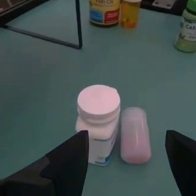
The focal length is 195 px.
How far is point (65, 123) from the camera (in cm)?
25.4
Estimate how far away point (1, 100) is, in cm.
27.7
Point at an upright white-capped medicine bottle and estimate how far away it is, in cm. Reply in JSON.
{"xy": [98, 121], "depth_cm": 16.9}
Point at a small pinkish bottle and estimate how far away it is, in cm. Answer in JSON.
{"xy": [135, 135], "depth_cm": 21.0}
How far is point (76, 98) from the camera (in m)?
0.286
